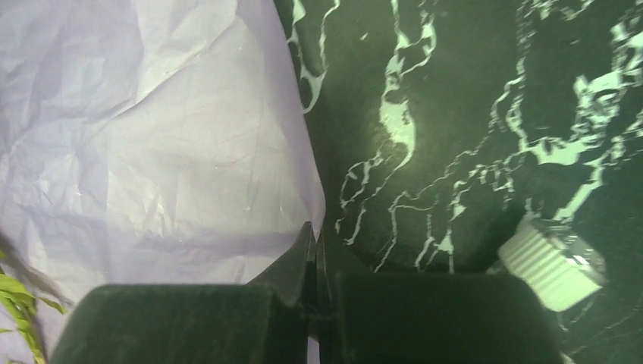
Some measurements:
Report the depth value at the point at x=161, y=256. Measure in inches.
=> about 7.0 in
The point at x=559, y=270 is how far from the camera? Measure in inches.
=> about 5.5 in
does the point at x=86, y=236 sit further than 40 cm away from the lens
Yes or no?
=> no
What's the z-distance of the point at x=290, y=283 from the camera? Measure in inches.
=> about 3.0 in
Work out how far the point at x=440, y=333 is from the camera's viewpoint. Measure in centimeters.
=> about 3.0 cm
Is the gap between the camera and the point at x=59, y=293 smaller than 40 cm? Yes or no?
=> yes
